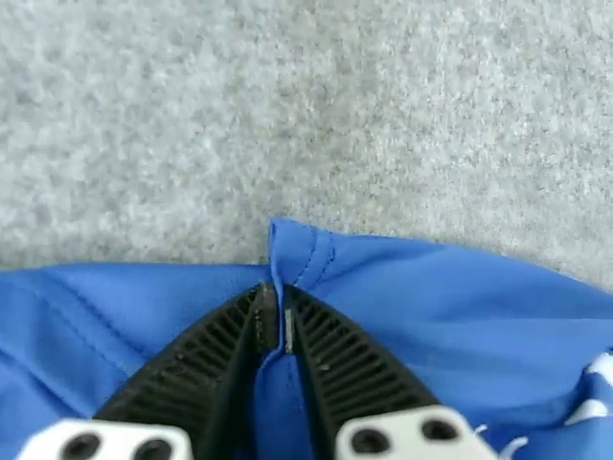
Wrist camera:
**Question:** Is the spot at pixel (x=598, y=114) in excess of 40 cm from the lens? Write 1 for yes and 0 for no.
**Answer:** 0

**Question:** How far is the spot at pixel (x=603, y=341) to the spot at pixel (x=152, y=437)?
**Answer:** approx. 15.5 cm

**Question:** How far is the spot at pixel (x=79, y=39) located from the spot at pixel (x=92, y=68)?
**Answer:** approx. 0.8 cm

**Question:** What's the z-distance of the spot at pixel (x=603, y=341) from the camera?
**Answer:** approx. 15.3 cm

